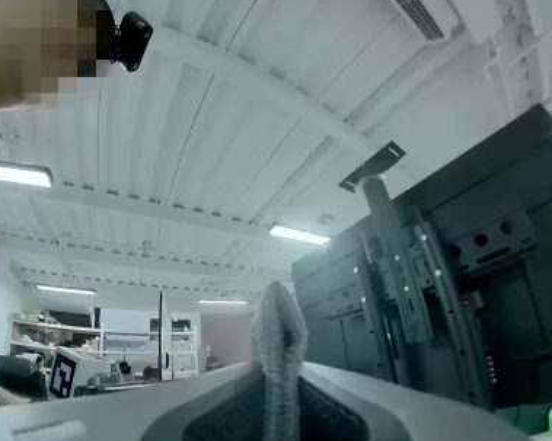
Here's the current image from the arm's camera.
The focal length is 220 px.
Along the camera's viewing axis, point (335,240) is 36.6 inches out.
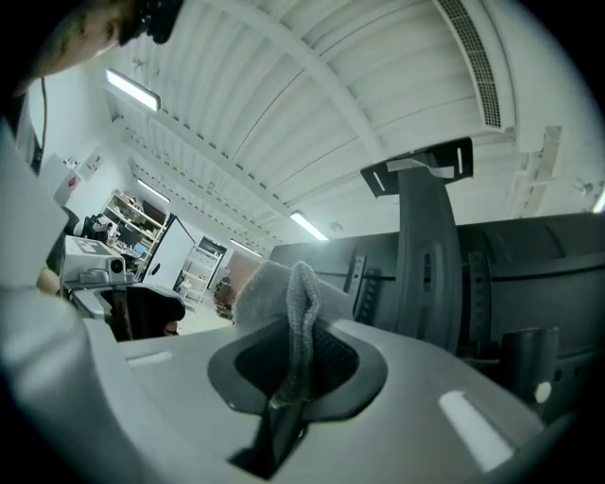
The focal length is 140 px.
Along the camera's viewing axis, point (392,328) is 4.9 inches out.
